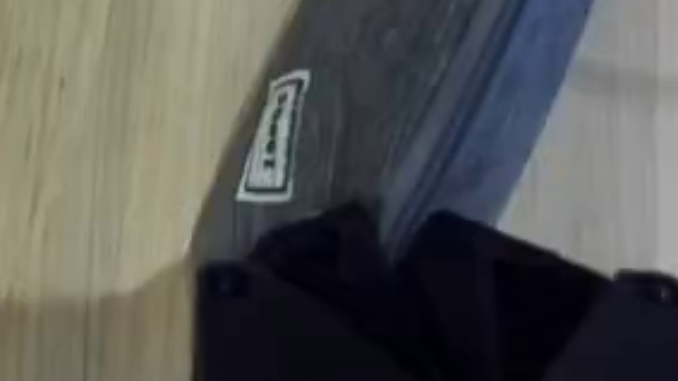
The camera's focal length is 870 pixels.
> Depth comparison between the point at (394,10) and the point at (202,92): which is farther?
the point at (202,92)
> Depth comparison between the point at (25,183) and the point at (324,207): which is farther?
the point at (25,183)
> Depth comparison between the point at (621,147) and the point at (147,346): which is farther?
the point at (621,147)
> Tell me the distance from the camera to the point at (63,188). [centimetres]
26.3 cm
> How far from the point at (394,10) is the point at (25,183)? [centimetres]
12.3 cm
> Can you measure the point at (324,207) to the point at (621,147)? [centimetres]
14.6 cm
> Estimate how far the point at (202,92) lies from the point at (63,188) in the physical scene. [centimetres]
5.6 cm
